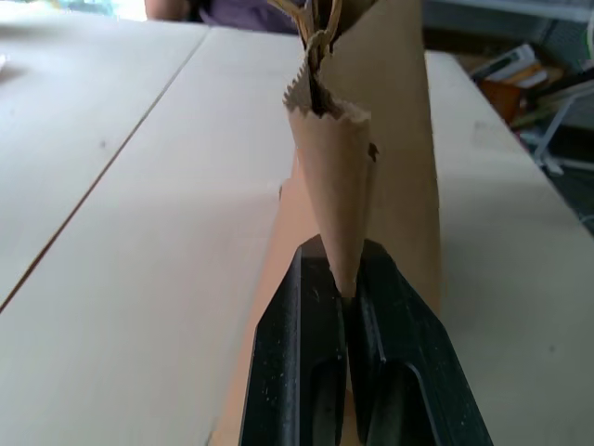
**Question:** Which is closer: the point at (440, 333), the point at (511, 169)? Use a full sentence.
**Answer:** Of the point at (440, 333) and the point at (511, 169), nearest the camera position is the point at (440, 333).

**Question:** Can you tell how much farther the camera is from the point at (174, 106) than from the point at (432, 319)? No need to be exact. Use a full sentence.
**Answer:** The point at (174, 106) is farther from the camera than the point at (432, 319) by 12 inches.

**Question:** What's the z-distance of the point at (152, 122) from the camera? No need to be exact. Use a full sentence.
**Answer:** The depth at the point at (152, 122) is 13 inches.

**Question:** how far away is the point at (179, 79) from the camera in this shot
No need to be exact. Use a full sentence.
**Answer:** The z-distance from the camera to the point at (179, 79) is 16 inches.

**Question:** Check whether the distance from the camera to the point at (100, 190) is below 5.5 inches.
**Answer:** no

